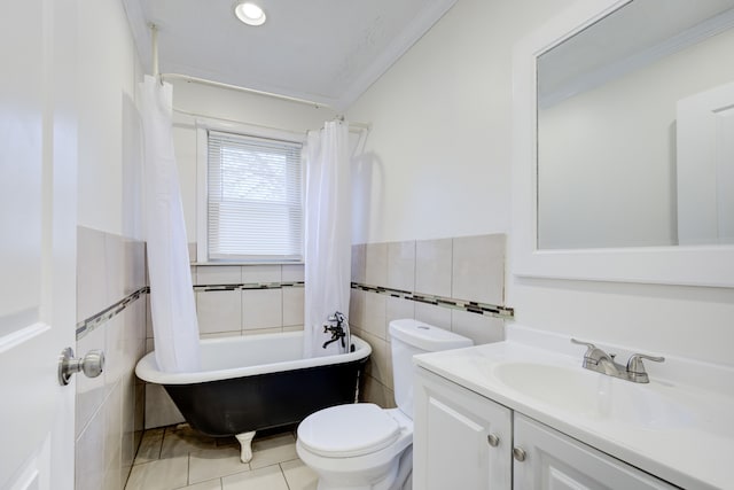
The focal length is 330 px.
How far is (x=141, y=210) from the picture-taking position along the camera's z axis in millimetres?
2074

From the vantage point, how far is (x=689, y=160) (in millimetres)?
932

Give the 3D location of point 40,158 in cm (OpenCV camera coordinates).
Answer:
(-54, -14, 55)

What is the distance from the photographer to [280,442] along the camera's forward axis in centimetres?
212

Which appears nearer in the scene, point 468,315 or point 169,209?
point 468,315

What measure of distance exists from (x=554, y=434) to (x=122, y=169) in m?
2.01

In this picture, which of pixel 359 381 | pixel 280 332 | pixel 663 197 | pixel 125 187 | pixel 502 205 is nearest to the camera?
pixel 663 197

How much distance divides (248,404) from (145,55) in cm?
225

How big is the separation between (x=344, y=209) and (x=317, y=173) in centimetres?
35

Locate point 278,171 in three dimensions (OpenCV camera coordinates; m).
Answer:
(-0.73, -0.60, 2.74)

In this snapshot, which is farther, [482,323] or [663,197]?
[482,323]

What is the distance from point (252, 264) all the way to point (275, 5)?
5.58ft

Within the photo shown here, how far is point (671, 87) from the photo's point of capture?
975mm

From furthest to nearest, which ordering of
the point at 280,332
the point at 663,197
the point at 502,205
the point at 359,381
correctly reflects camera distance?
the point at 280,332, the point at 359,381, the point at 502,205, the point at 663,197

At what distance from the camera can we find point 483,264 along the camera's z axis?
146 centimetres

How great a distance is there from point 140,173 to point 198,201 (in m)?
0.48

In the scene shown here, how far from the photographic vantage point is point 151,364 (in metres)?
1.94

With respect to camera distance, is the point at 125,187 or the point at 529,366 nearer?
the point at 529,366

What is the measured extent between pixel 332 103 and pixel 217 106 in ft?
2.99

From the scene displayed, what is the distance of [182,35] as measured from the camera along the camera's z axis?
6.59 feet

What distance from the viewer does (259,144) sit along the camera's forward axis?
2.66 m

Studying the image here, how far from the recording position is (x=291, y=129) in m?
2.73

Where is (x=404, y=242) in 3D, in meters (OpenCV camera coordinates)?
(0.23, -0.01, 2.02)
